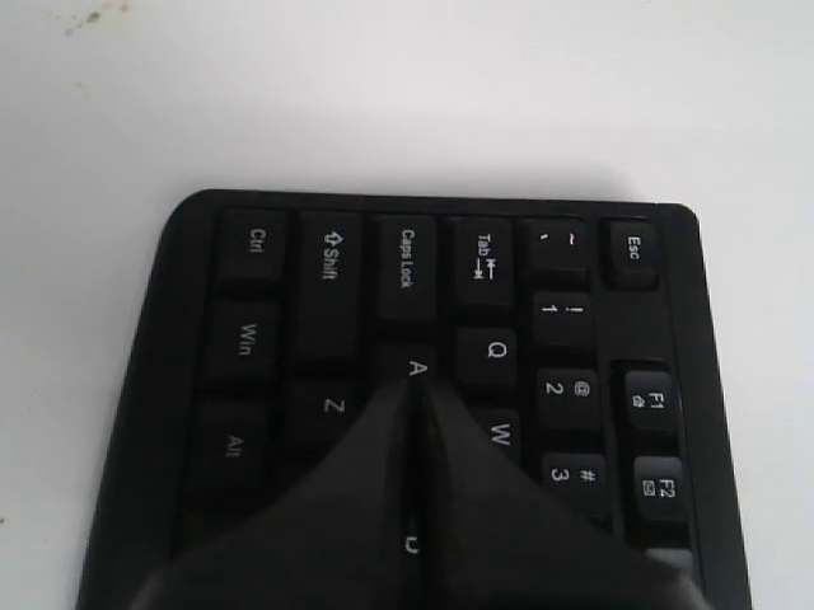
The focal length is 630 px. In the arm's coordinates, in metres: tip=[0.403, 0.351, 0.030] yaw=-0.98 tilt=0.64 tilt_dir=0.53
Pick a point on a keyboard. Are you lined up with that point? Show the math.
Keyboard: at (561, 311)
Going straight down, the gripper lands at: (400, 458)
Offset right in the picture: about 0.037 m
Offset up in the picture: about 0.034 m
Picture right, in the arm's axes = (cos(yaw), sin(yaw)) = (cos(-0.98), sin(-0.98)) = (0.557, -0.830)
Picture up, in the arm's axes = (-sin(yaw), cos(yaw)) = (0.830, 0.557)
Move = offset right * picture right + offset up * picture up = 0.037 * (0.557, -0.830) + 0.034 * (0.830, 0.557) = (0.049, -0.012) m
Goal = tip + move = (0.403, 0.351) + (0.049, -0.012) = (0.452, 0.339) m
Length of the move = sqrt(0.049^2 + (-0.012)^2) = 0.050 m
Lined up (within 0.02 m)? 0.050 >= 0.02, so no
